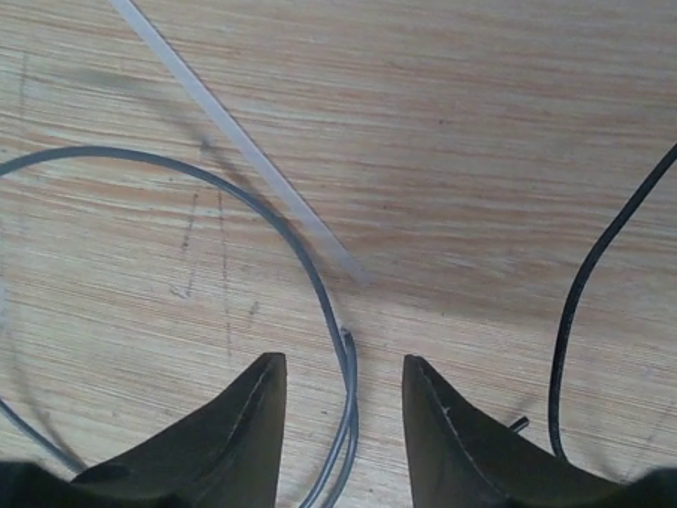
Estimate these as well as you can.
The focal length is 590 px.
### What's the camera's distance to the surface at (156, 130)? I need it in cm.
18 centimetres.

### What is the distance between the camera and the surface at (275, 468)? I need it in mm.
132 millimetres.

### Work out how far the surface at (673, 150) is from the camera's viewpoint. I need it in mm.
150 millimetres.

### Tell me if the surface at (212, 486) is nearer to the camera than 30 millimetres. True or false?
False.

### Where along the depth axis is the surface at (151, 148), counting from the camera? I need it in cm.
18 centimetres.

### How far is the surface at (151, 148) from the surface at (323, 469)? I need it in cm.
11 centimetres.

